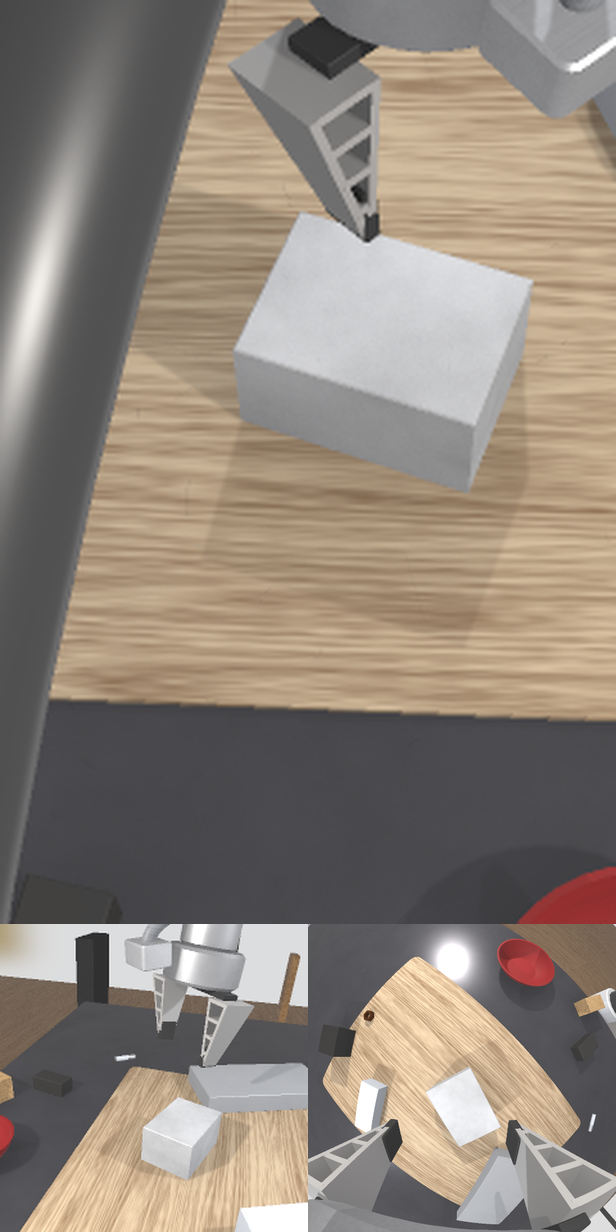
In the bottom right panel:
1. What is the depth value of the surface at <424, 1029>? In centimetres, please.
25 centimetres
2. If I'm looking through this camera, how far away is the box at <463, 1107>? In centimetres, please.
21 centimetres
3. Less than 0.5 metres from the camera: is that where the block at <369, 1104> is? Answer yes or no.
Yes
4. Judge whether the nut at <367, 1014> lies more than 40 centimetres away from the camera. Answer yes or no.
No
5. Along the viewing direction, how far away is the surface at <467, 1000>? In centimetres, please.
24 centimetres
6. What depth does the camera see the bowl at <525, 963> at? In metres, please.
0.23 metres
